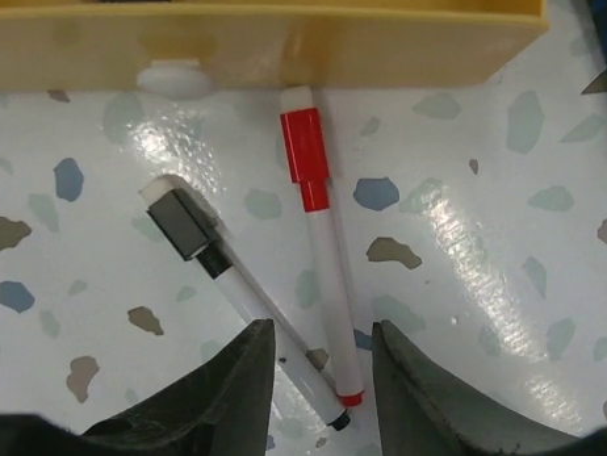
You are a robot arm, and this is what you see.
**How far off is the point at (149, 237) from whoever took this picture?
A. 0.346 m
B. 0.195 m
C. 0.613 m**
B

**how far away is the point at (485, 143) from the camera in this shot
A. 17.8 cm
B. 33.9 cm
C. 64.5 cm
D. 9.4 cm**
A

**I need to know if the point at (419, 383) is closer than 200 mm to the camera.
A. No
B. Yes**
B

